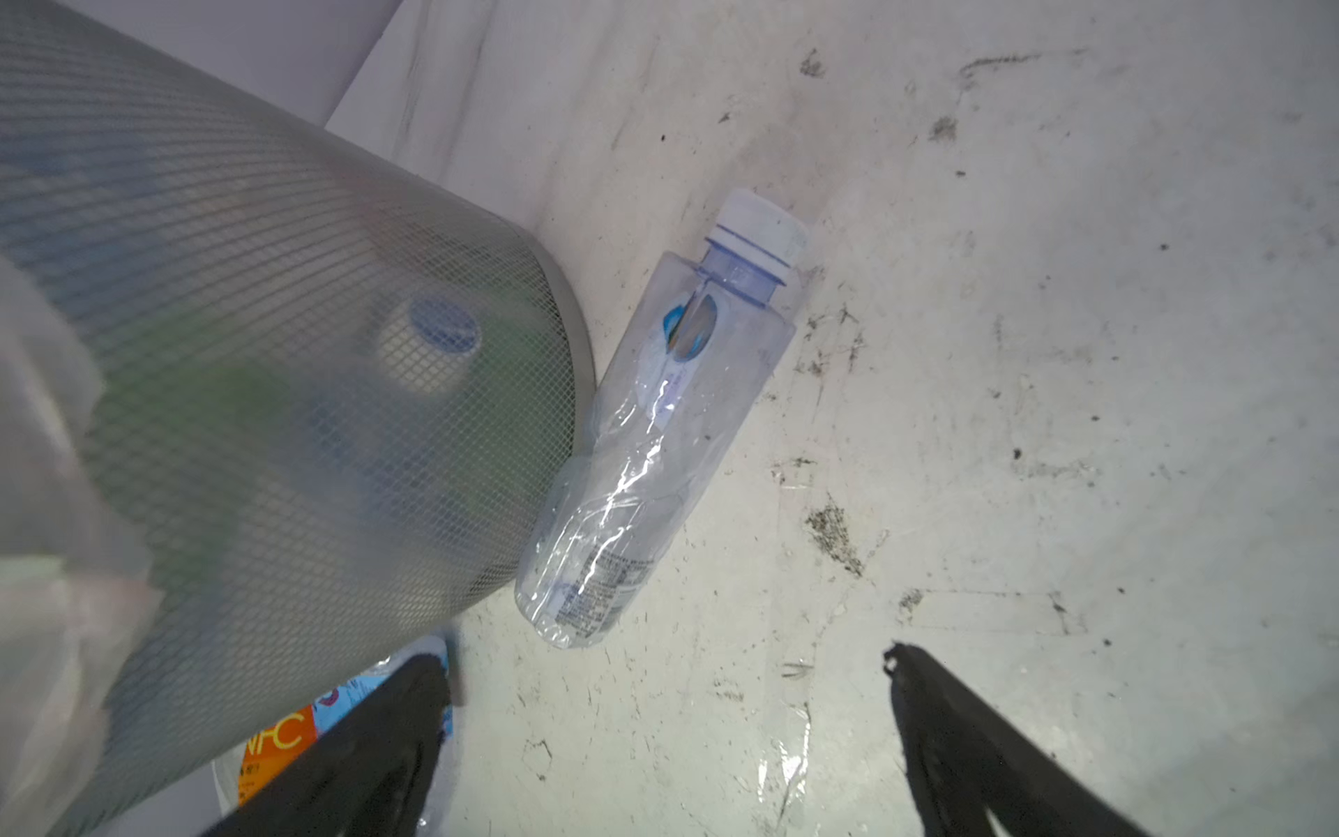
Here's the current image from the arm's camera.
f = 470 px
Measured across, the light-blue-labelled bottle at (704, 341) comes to 0.054 m.
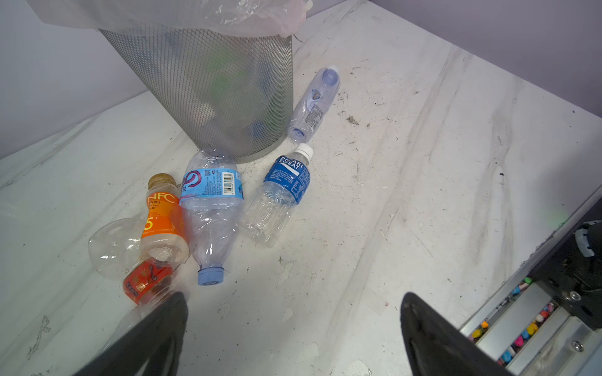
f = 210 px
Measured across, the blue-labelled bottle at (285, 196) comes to 0.059 m.
